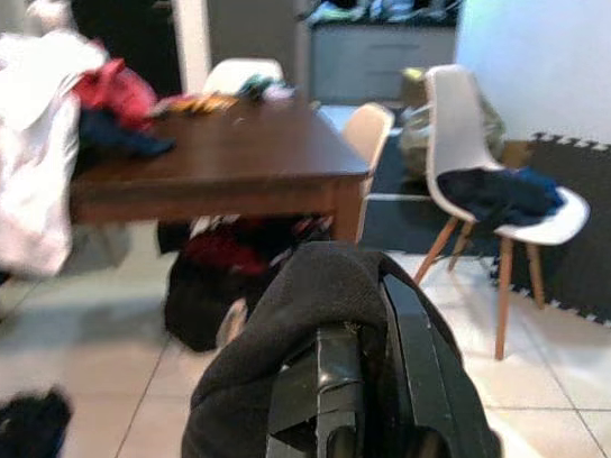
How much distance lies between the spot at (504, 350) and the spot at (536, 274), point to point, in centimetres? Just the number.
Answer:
28.6
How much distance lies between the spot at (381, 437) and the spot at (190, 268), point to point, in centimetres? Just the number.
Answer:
95.1
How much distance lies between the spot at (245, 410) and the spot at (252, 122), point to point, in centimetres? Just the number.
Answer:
90.9
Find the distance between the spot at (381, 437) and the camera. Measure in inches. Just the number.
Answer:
2.8
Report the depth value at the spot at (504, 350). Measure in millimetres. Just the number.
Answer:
1316
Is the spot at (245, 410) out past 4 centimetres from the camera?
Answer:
Yes
